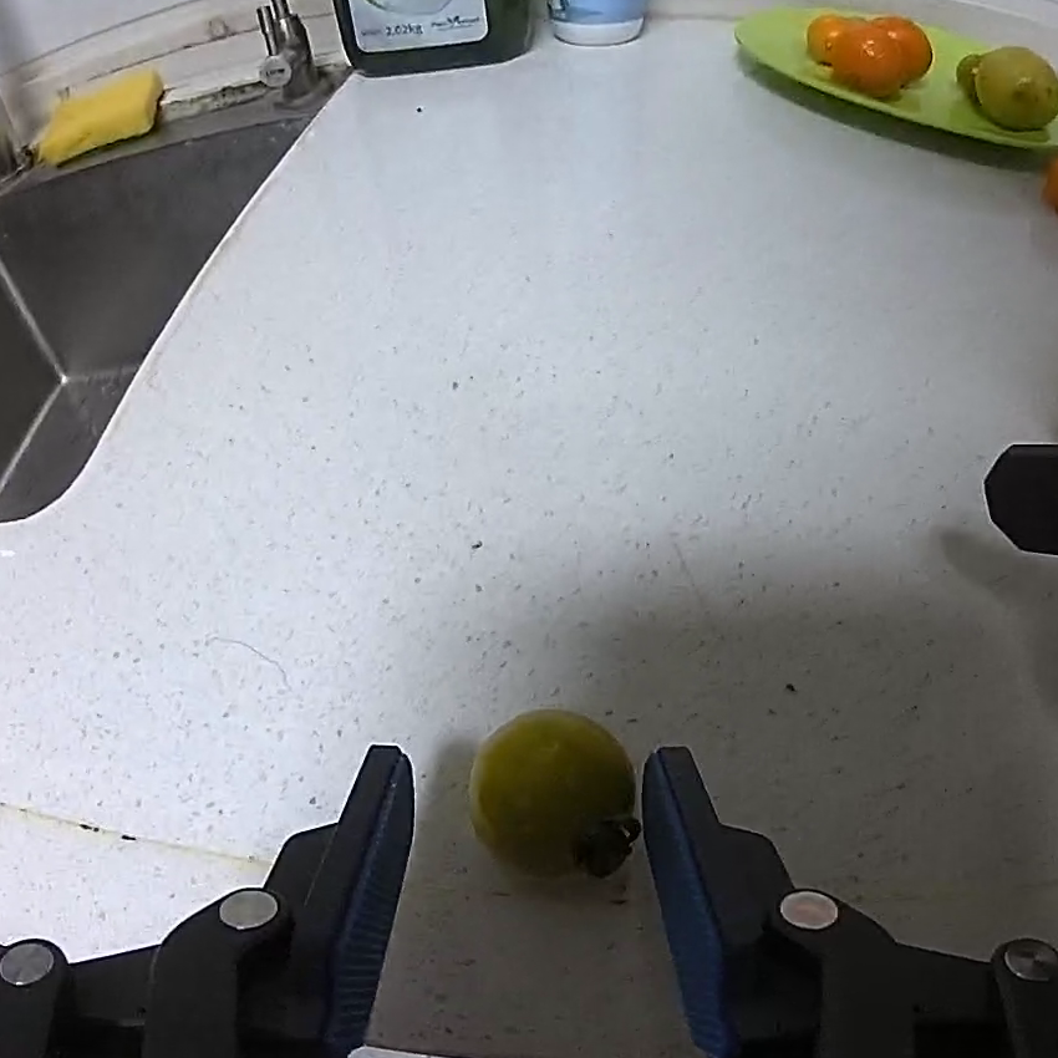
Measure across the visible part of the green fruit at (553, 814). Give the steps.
Actual span ~ 2.6 cm
Endpoints: (553, 710), (553, 874)
Span in the image = 874 - 710 = 164 px
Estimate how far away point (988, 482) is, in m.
0.115
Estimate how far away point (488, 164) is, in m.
0.291
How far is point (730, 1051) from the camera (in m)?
0.064
